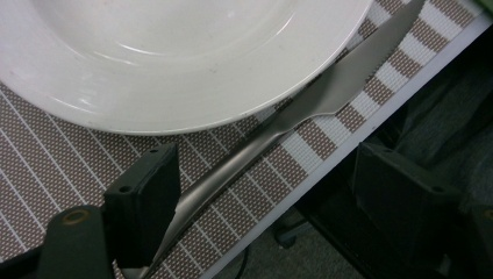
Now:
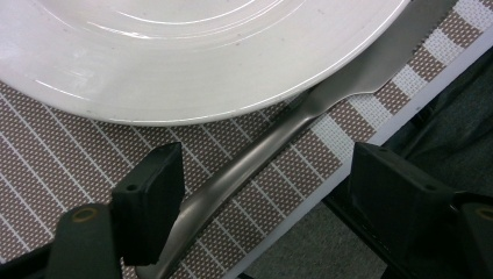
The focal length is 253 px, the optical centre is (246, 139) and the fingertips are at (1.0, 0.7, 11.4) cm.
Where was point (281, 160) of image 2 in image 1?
[255, 171]
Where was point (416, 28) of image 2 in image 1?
[368, 61]
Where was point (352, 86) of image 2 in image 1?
[316, 108]
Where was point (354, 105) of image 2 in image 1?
[318, 124]
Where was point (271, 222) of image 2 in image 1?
[245, 226]
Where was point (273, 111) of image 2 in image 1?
[248, 128]
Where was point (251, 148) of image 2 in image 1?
[228, 159]
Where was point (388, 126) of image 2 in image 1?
[348, 142]
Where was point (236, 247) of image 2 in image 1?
[213, 248]
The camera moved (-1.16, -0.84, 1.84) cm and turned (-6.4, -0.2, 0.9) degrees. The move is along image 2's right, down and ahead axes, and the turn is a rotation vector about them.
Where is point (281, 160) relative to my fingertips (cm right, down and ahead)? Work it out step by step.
In image 1: (255, 171)
Lens distortion: small
Without the rotation = (255, 171) rotated by (6.4, 0.2, -0.9) degrees = (256, 142)
Disparity in x = 256 - 281 = -25 px
Pixels from centre = 256 - 246 = 10 px
Depth = (focal length * move right - pixels from centre * move ahead) / disparity = (253 * (-1.16) - 10 * 1.84) / (-25) = (-293.48 - 18.4) / (-25) = -311.88 / (-25) = 12.5 cm
Right of the camera = (x - centre x) * depth / focal length = (281 - 246) * 12.5 / 253 = 1.7 cm
Down from the camera = (y - centre y) * depth / focal length = (160 - 139) * 12.5 / 253 = 1.0 cm
From the fingertips = (right, down, depth) - fingertips = (1.7, 1.0, 12.5) - (1.0, 0.7, 11.4) = (0.7, 0.3, 1.1) cm
Between the fingers? maybe
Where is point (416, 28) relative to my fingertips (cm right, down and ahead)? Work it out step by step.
In image 1: (368, 61)
Lens distortion: small
Without the rotation = (368, 61) rotated by (6.4, 0.2, -0.9) degrees = (373, 27)
Disparity in x = 373 - 416 = -43 px
Pixels from centre = 373 - 246 = 127 px
Depth = (focal length * move right - pixels from centre * move ahead) / disparity = (253 * (-1.16) - 127 * 1.84) / (-43) = (-293.48 - 233.68) / (-43) = -527.16 / (-43) = 12.3 cm
Right of the camera ~ 8.4 cm
Down from the camera ~ -5.5 cm
From the fingertips = (right, down, depth) - fingertips = (8.4, -5.5, 12.3) - (1.0, 0.7, 11.4) = (7.4, -6.2, 0.9) cm
Between the fingers? no
